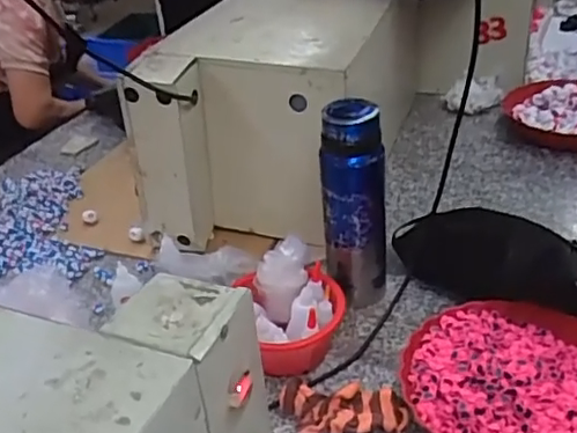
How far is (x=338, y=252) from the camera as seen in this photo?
2.865ft

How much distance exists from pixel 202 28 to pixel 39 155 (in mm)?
538

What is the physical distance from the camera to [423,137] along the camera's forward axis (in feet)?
4.31

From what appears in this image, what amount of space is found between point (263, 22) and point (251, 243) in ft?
1.13

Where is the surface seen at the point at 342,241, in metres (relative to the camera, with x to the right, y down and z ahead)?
(0.069, 0.032, 0.860)

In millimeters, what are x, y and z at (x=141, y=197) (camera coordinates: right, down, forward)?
(-218, -28, 996)

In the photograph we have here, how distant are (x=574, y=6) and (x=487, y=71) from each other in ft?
2.25

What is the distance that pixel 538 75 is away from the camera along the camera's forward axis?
148.4 centimetres

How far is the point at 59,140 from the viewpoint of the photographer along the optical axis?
1.45 meters

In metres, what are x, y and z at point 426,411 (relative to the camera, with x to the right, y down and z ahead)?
(0.146, 0.206, 0.720)

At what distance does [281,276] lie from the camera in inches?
32.86

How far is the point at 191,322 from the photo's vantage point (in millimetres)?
483

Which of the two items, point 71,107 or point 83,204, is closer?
point 83,204

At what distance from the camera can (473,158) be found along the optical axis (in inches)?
48.40

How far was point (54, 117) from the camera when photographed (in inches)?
61.03

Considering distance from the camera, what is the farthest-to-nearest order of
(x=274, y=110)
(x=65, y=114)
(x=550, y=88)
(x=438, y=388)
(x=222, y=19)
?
1. (x=65, y=114)
2. (x=550, y=88)
3. (x=222, y=19)
4. (x=274, y=110)
5. (x=438, y=388)

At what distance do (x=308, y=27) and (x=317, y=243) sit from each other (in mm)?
325

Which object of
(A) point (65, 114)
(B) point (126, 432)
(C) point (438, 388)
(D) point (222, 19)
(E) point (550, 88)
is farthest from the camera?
(A) point (65, 114)

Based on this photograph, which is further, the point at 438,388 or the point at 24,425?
the point at 438,388

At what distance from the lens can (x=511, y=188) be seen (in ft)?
3.73

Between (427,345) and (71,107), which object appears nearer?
(427,345)

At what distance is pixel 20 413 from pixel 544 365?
1.819 ft

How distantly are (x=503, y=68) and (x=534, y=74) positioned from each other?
3.96 inches
